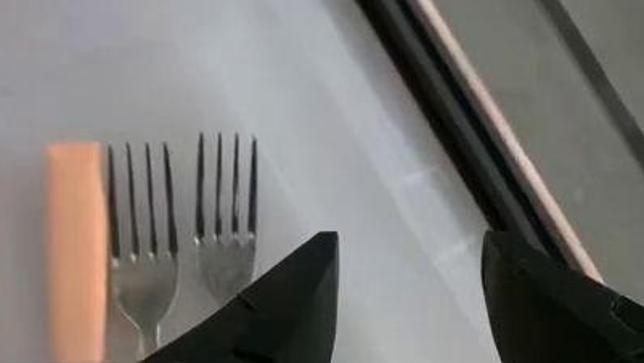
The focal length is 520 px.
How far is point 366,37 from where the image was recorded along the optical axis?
10.14 inches

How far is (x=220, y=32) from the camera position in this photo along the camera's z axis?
0.240 m

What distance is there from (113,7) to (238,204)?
0.336ft

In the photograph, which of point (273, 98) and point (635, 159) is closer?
point (273, 98)

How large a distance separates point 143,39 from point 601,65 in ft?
5.133

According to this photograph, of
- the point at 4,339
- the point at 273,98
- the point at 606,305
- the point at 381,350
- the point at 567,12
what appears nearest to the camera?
the point at 606,305

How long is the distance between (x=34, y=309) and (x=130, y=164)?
0.059 metres

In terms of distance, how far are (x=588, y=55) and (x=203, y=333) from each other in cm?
166.5

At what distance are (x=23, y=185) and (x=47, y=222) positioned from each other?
0.070 feet

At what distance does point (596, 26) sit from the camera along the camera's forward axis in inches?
59.65

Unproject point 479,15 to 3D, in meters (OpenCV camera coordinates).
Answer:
(0.437, -0.463, 1.412)

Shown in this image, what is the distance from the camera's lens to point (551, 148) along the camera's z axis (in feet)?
4.375

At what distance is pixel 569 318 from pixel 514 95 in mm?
1398

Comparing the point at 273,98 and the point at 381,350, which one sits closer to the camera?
the point at 381,350

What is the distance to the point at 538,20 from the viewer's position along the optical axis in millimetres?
1465

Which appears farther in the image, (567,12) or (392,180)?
(567,12)

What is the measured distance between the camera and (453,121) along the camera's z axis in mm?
245

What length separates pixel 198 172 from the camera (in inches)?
8.48

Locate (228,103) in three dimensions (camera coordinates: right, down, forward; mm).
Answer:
(-40, -34, 230)

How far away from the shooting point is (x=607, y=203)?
1.323 meters

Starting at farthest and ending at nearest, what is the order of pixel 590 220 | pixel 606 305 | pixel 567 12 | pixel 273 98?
pixel 567 12 → pixel 590 220 → pixel 273 98 → pixel 606 305

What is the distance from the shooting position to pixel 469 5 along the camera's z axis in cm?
141.4

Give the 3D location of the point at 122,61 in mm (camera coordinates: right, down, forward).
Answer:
(-82, -50, 225)
